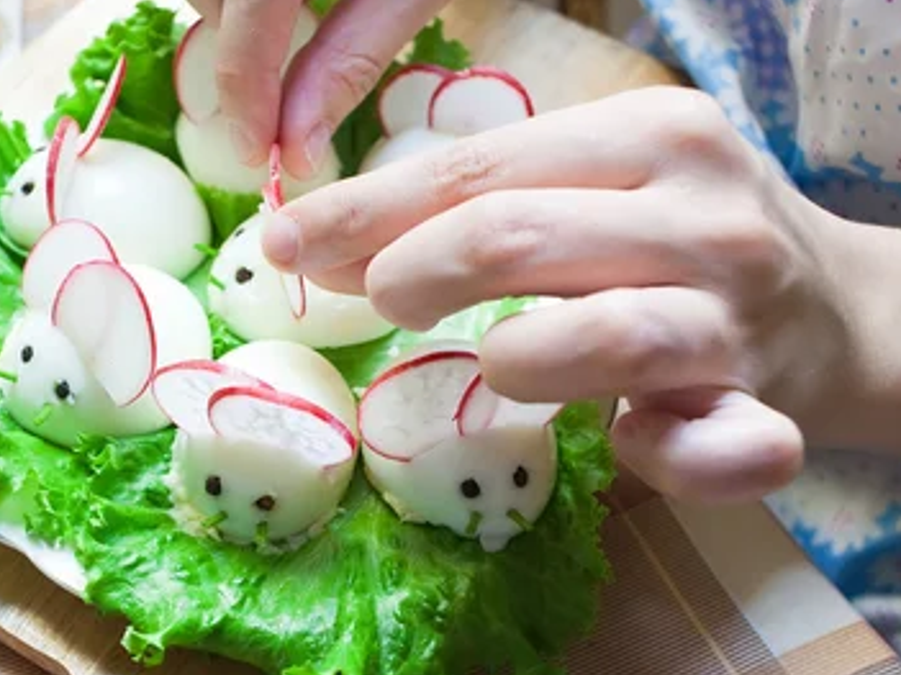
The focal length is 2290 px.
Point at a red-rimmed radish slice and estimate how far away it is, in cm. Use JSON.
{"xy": [109, 327], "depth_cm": 55.9}
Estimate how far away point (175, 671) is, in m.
0.55
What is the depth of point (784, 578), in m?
0.57
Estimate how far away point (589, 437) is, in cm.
56.2
